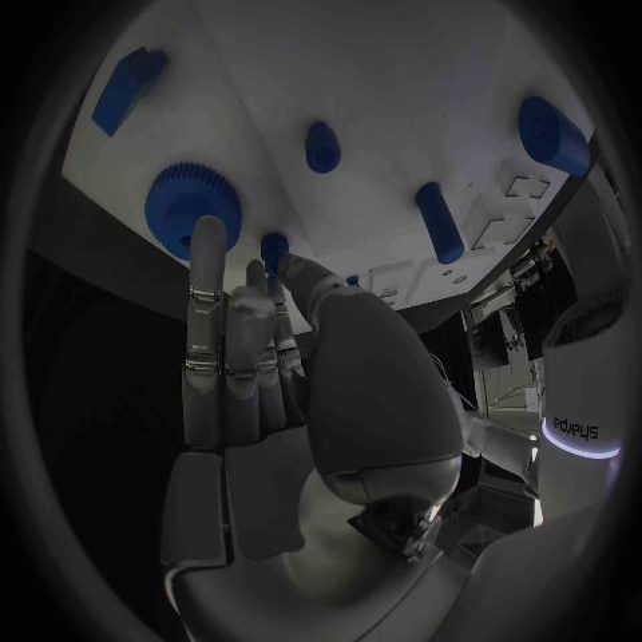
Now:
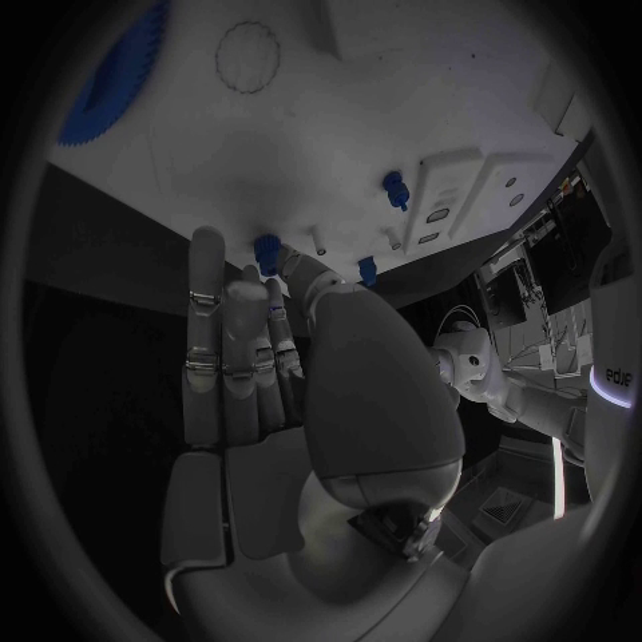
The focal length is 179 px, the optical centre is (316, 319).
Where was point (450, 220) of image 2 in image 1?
[401, 294]
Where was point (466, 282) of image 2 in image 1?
[453, 324]
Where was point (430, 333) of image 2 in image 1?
hidden
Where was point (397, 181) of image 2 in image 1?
[353, 281]
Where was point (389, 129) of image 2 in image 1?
[346, 261]
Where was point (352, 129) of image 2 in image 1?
[324, 263]
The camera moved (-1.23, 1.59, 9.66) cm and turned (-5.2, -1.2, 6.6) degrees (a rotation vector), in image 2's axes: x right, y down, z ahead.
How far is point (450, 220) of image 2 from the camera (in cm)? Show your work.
Match in image 1: (401, 294)
Lens distortion: too large to triangulate
Depth by eye ≈ 14.6 cm
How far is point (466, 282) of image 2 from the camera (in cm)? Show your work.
Match in image 1: (453, 324)
Lens distortion: too large to triangulate
Depth by eye ≈ 107.6 cm
